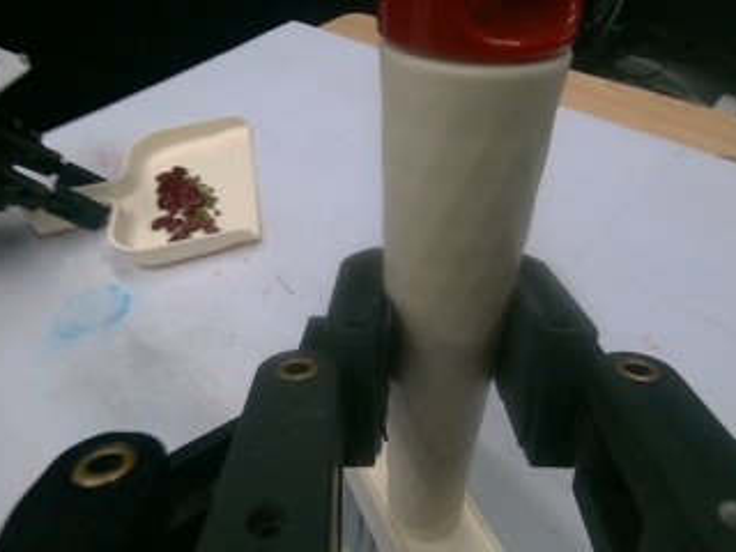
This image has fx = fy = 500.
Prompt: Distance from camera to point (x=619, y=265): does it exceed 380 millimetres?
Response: No.

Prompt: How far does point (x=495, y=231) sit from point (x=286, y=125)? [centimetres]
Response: 43.7 centimetres.

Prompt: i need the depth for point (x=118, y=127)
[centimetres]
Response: 52.9 centimetres.

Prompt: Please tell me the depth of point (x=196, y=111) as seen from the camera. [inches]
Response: 20.7 inches.

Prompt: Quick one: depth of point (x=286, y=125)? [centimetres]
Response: 47.8 centimetres.

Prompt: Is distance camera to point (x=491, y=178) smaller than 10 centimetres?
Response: Yes.

